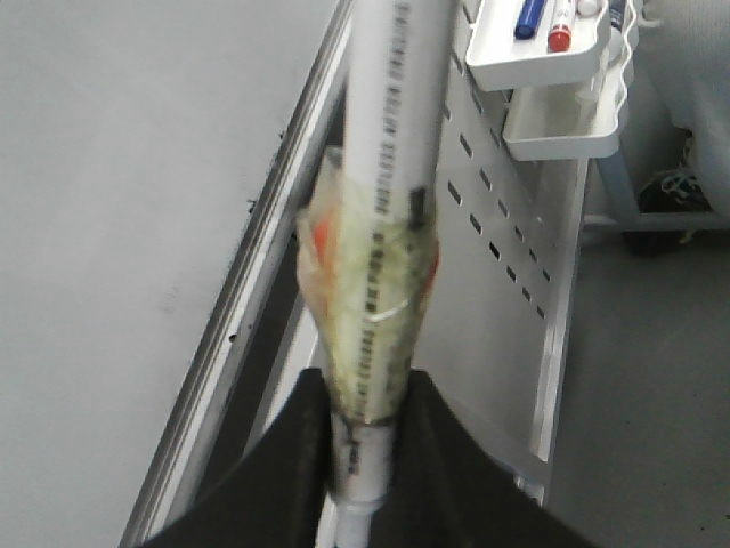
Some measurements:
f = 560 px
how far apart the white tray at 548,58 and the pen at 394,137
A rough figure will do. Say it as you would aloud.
thirteen inches
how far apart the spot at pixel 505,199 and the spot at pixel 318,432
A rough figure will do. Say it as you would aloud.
sixteen inches
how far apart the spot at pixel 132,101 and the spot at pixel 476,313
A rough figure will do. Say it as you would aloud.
twelve inches
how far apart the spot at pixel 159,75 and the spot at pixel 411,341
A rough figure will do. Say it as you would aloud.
five inches
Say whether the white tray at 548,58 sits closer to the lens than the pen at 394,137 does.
no
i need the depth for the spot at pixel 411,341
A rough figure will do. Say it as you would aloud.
four inches
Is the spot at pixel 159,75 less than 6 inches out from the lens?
no
